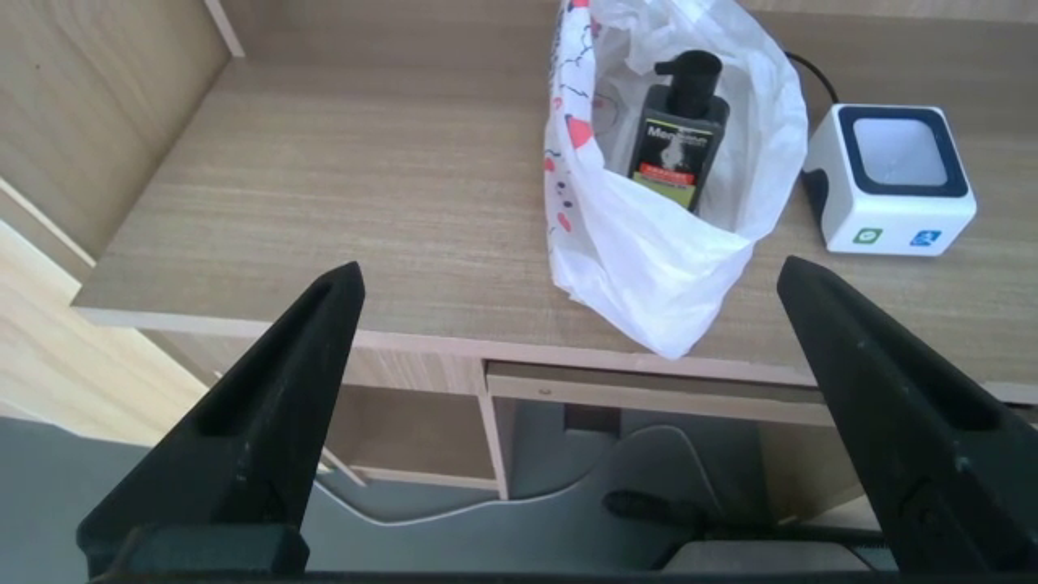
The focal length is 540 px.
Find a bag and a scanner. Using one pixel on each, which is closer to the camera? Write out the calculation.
Bag: pixel (651, 258), depth ≈ 31.5 cm
Scanner: pixel (892, 154), depth ≈ 41.6 cm
Compare the depths: 31.5 < 41.6
Closer to the camera: bag
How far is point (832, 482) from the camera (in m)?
0.80
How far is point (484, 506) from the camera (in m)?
0.99
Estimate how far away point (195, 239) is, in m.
0.45
